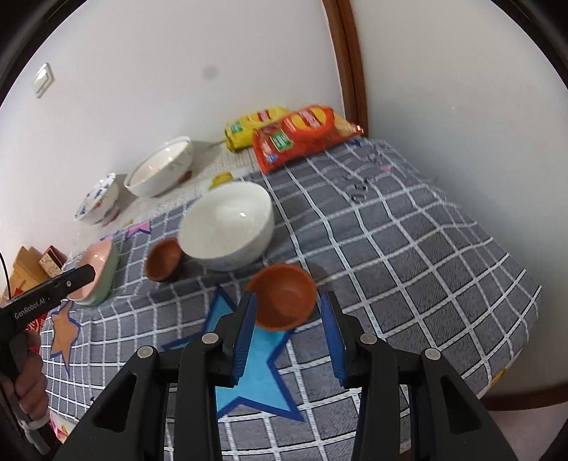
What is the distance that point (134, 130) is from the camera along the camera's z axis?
1.487 feet

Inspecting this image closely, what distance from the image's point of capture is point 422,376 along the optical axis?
5.1 cm

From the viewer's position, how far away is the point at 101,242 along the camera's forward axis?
34.3 cm

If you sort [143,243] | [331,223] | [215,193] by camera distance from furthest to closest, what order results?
[143,243] > [215,193] > [331,223]

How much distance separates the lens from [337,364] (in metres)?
0.071

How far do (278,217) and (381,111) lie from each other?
0.426 meters

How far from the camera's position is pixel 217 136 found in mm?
549

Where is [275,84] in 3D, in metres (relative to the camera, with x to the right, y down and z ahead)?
(-0.023, -0.390, 0.489)

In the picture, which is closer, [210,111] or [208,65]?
[208,65]

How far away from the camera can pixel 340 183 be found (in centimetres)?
31.2

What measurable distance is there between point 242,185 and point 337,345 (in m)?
0.245

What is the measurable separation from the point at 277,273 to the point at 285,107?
50.2cm

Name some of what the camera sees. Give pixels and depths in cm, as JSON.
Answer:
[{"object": "small brown bowl", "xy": [284, 302], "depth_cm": 21.2}, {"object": "checked cloth", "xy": [408, 248], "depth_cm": 22.2}]

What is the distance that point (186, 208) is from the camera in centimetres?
37.7

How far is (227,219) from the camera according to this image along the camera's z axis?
29.2cm

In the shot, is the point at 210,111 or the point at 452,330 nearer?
the point at 452,330

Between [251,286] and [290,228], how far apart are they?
0.099 metres

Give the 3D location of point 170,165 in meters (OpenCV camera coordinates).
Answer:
(-0.232, -0.136, 0.392)
